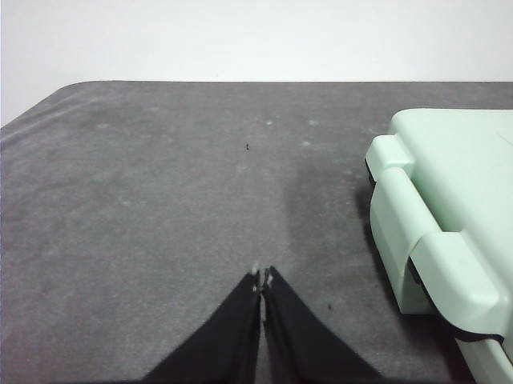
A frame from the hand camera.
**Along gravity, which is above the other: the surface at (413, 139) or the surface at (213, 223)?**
It's the surface at (413, 139).

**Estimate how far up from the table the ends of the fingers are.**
The tips are 116 millimetres up.

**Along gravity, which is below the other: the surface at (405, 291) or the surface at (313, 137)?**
The surface at (313, 137) is lower.

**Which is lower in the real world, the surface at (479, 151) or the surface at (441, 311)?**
The surface at (441, 311) is lower.

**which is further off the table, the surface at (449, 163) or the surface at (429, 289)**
The surface at (449, 163) is higher.

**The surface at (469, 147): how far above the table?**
Its height is 90 millimetres.

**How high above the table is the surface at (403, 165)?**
It's 76 millimetres up.

